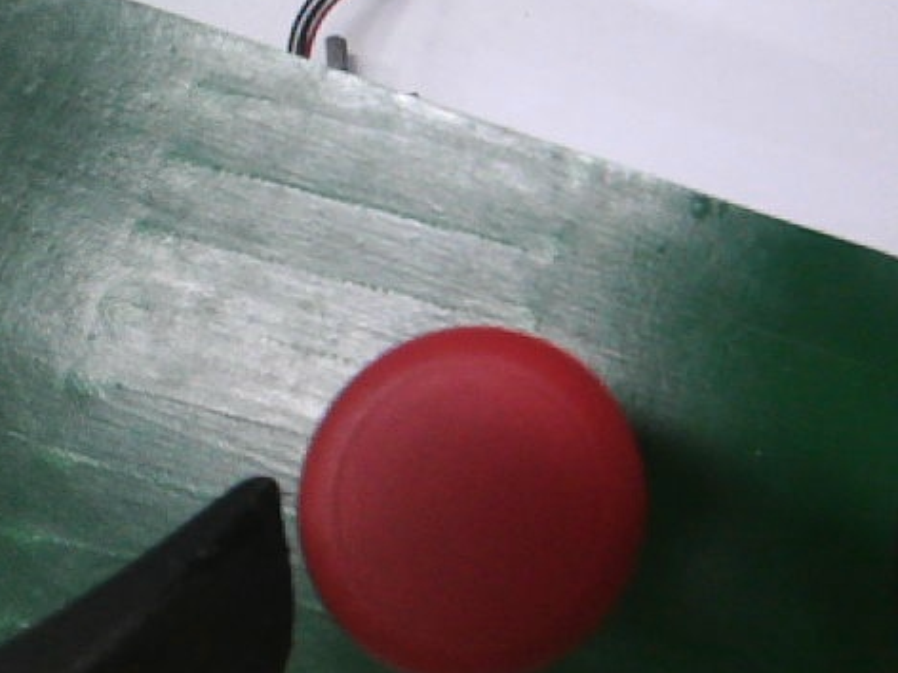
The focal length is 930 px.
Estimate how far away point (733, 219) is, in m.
0.187
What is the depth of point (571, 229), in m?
0.186
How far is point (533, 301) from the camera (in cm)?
18.3
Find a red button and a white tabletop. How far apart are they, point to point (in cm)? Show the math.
Red button: pixel (472, 504), depth ≈ 11.0 cm
White tabletop: pixel (841, 65), depth ≈ 27.0 cm
Gap across the image ≈ 12.4 cm
Depth gap = 27.0 - 11.0 = 16.0 cm
Distance = √(gap across the image² + depth gap²) = √(12.4² + 16.0²) = 20.2 cm
